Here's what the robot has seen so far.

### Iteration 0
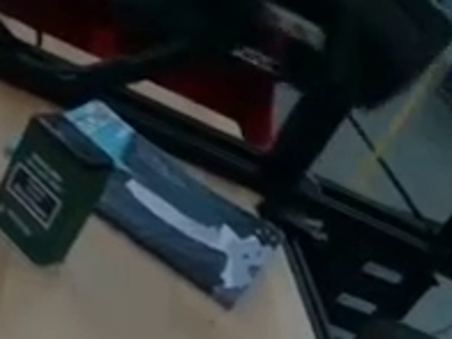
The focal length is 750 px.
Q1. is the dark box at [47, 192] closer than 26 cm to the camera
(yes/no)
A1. no

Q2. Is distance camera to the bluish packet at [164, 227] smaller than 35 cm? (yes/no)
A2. no


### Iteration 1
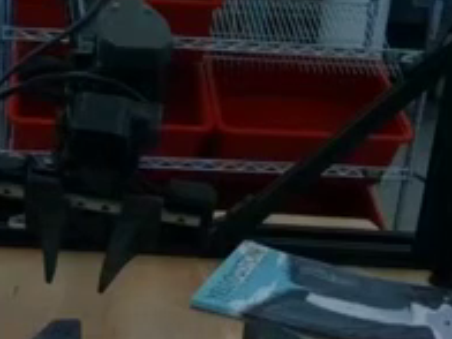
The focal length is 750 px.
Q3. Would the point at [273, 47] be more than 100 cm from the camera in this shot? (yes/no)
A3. yes

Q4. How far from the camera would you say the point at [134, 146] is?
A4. 55.7 cm

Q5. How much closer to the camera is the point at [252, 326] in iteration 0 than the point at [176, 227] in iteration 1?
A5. 21.2 cm

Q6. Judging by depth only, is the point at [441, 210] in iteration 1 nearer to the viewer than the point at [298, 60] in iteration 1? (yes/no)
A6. yes

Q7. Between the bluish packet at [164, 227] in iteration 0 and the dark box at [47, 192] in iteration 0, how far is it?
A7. 15.1 cm

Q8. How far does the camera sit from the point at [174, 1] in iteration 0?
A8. 41.8 cm

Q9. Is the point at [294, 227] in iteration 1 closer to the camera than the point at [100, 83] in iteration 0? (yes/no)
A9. no

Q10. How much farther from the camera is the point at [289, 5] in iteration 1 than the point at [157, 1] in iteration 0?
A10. 186.4 cm

